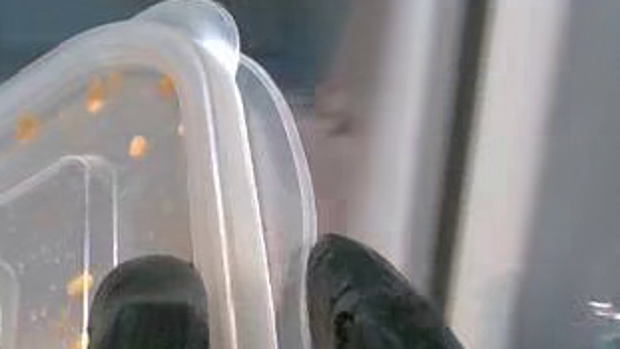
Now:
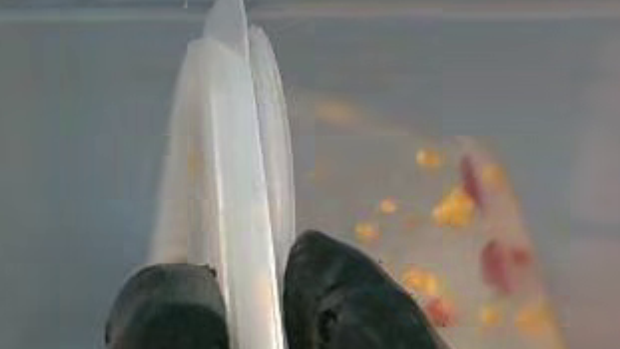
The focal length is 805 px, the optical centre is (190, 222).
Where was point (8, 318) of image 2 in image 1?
out of view
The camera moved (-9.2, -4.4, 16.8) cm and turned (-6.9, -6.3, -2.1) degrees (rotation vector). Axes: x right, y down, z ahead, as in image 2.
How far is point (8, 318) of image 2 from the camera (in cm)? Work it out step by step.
In image 1: out of view, so can't triangulate
Depth ≈ 38.4 cm
